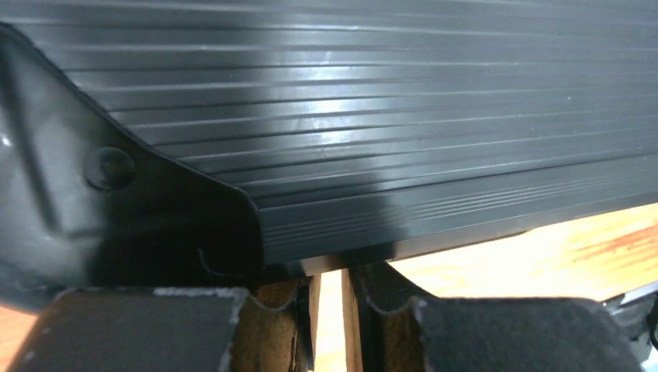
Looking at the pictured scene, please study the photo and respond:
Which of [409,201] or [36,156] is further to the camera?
[409,201]

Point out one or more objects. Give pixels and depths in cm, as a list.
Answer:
- case [388,116]: 9.2 cm

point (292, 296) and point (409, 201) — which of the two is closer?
point (292, 296)

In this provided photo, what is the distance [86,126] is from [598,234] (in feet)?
1.07

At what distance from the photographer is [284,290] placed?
0.251ft

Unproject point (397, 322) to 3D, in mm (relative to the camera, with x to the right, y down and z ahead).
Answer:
(8, 17, 42)

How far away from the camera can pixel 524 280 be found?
0.25m

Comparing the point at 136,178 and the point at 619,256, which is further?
the point at 619,256

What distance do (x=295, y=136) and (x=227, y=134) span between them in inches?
0.64

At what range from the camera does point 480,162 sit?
10.9cm

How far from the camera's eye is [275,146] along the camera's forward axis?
8.4cm

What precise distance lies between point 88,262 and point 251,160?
0.142 feet

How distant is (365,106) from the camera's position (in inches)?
3.51

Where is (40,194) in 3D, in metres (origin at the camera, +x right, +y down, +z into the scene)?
(-0.062, 0.001, 0.069)

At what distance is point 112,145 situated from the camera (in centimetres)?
7.2

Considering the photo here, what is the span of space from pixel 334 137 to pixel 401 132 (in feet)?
0.07

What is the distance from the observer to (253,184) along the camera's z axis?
8.4 cm

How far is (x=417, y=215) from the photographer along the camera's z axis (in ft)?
0.34
